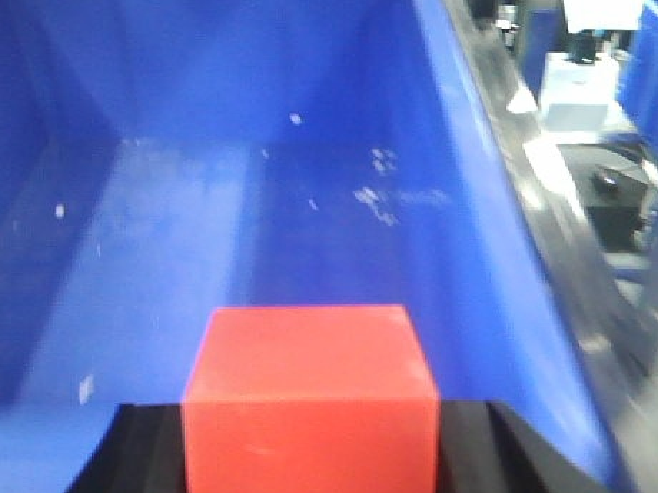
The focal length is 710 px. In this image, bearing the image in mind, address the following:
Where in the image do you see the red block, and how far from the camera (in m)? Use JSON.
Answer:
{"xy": [309, 442], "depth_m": 0.094}

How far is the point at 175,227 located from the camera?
562 mm

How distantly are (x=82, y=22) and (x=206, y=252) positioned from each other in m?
0.23

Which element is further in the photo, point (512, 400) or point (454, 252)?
point (454, 252)

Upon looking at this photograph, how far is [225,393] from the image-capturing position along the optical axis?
9.4 centimetres

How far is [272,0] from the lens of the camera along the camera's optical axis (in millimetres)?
598

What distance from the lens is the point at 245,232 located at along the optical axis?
1.839 ft

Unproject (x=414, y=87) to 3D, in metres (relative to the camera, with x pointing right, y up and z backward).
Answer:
(0.059, 0.110, -0.499)

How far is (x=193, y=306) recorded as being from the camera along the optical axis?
19.45 inches

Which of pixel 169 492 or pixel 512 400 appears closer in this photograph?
pixel 169 492

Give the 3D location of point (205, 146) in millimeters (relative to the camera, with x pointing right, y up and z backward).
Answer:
(-113, 92, -653)

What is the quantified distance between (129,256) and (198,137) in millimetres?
173

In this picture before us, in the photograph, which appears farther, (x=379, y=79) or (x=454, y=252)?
(x=379, y=79)

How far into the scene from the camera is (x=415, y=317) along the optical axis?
0.46 metres

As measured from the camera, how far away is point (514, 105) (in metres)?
0.55

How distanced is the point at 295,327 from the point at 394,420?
0.082ft

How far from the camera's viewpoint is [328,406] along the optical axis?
0.09m

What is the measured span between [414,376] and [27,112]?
60.0 centimetres
